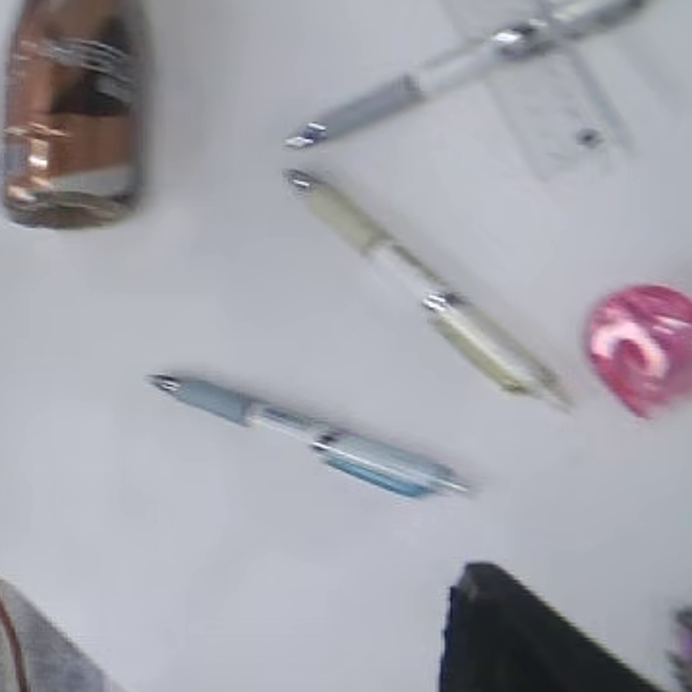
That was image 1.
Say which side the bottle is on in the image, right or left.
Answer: left
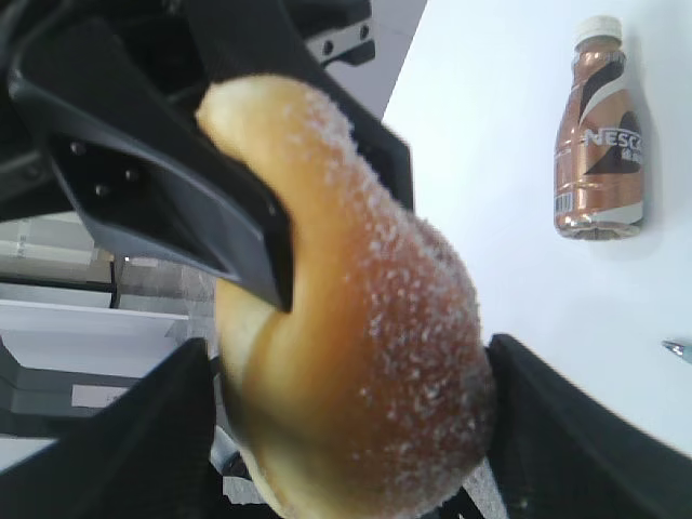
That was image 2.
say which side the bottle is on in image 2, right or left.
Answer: right
